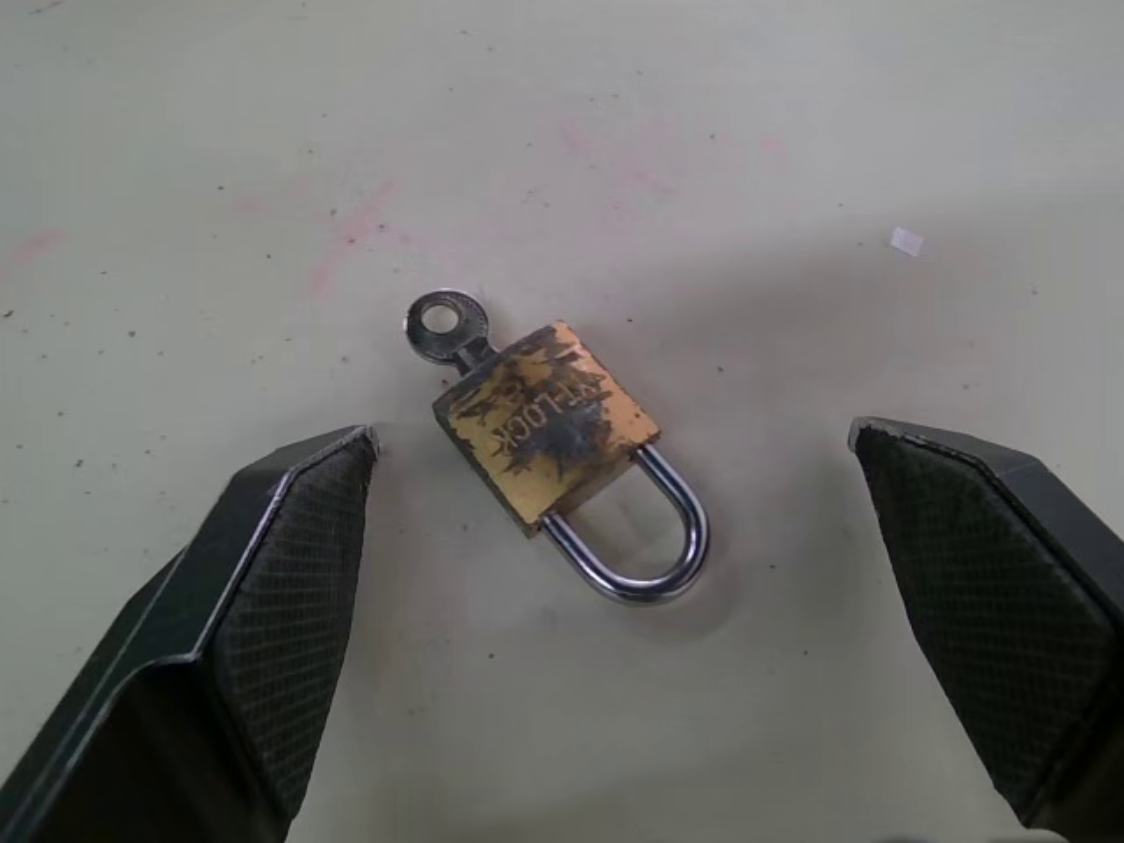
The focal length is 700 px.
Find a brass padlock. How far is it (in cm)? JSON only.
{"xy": [536, 413], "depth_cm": 9.9}
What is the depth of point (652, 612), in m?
0.099
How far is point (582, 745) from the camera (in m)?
0.093
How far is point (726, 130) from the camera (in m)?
0.135
